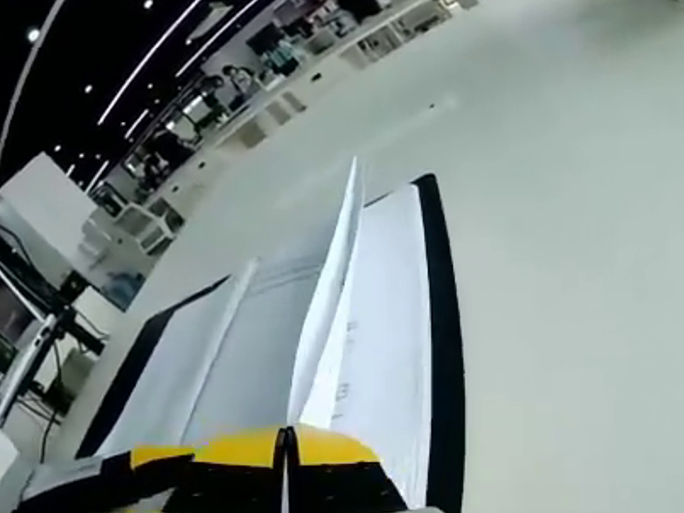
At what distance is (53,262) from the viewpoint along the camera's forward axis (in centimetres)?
326.2

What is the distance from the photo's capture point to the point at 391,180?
0.34 meters

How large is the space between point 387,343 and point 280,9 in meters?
5.16

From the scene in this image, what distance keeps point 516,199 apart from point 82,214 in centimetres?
473.5

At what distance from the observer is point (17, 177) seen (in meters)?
3.02

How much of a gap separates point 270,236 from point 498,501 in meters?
0.38

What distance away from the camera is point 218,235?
599 millimetres

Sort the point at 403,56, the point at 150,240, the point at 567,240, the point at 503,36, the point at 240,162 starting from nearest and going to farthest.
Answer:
the point at 567,240 < the point at 503,36 < the point at 403,56 < the point at 240,162 < the point at 150,240

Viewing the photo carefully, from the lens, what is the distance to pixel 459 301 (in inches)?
7.54

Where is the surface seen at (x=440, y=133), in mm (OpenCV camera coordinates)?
(106, -127, 350)

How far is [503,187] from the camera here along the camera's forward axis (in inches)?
9.19

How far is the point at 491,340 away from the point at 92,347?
0.84 meters

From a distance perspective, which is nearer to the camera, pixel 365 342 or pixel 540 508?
pixel 540 508

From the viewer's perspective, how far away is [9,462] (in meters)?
0.11

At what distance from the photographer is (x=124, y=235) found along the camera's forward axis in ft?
10.05

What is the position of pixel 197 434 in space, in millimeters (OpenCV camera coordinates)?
(-100, 129, 220)

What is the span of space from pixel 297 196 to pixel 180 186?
2.48 metres

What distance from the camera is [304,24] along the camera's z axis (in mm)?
4107

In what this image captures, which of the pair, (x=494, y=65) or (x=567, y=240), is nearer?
(x=567, y=240)

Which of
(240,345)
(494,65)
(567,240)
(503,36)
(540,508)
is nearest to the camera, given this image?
(540,508)

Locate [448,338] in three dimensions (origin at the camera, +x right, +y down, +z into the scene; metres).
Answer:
(0.056, 0.041, 0.176)

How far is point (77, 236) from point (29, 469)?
4426mm

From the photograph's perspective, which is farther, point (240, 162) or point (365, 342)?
point (240, 162)
